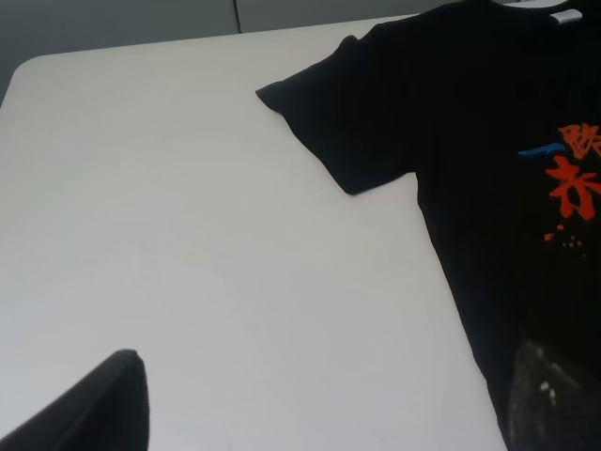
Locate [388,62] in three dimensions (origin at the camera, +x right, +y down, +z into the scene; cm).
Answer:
(9.0, -18.1, 62.3)

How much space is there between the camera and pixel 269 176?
0.537 metres

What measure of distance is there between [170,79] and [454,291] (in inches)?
15.23

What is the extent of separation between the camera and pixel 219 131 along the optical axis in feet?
1.893

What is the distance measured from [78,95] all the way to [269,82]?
0.207 metres

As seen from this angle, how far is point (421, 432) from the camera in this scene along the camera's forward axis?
0.383m

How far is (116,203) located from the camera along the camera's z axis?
52.3cm

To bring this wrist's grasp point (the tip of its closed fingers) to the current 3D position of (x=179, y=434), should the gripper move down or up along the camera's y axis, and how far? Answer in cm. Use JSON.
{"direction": "down", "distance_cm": 11.0}

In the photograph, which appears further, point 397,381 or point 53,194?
point 53,194

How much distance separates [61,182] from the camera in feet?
1.779

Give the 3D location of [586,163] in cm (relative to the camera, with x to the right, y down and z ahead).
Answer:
(25.0, -5.9, 51.3)

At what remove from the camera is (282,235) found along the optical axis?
0.493 m

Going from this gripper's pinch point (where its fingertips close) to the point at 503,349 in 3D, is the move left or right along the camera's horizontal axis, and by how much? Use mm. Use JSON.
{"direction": "right", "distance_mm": 139}

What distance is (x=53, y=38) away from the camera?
2.502 ft

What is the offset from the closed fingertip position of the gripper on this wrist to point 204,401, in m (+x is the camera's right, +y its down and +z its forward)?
(-0.075, 0.092, 0.281)

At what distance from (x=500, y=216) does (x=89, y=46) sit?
0.592 metres

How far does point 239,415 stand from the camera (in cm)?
39.7

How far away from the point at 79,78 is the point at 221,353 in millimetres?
385

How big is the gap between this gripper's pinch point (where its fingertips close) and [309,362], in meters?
0.303

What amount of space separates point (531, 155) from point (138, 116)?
389 millimetres

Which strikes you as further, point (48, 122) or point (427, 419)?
point (48, 122)

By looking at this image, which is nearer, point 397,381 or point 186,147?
point 397,381

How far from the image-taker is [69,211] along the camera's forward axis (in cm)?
51.9

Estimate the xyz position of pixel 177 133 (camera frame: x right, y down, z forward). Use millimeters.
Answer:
(-129, -96, 577)

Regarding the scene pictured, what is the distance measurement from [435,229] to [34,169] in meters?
0.383
